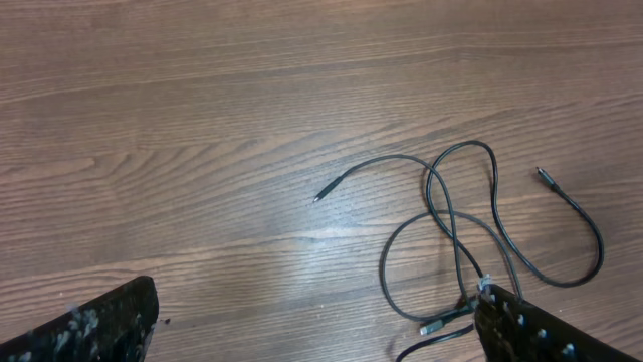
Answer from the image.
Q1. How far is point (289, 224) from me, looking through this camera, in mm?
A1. 381

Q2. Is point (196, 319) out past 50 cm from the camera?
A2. no

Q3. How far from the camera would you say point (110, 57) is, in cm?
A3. 40.8

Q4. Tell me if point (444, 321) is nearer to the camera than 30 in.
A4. yes

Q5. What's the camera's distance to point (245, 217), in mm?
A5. 378

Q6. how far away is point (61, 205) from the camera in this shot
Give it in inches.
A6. 14.2

